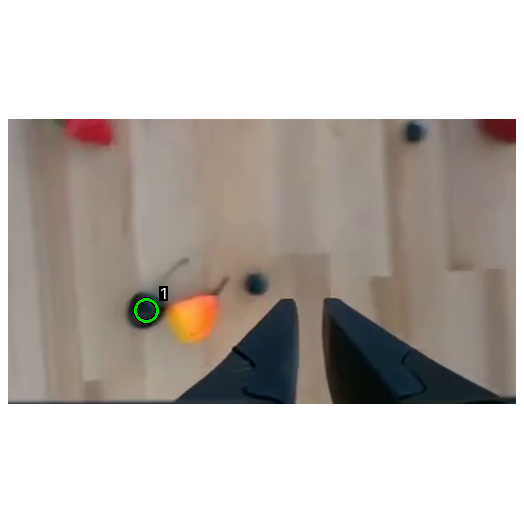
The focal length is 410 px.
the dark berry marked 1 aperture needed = 24 millimeters
